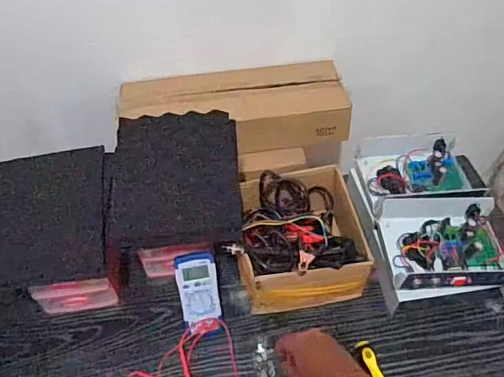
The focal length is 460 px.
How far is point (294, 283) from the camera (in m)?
0.750
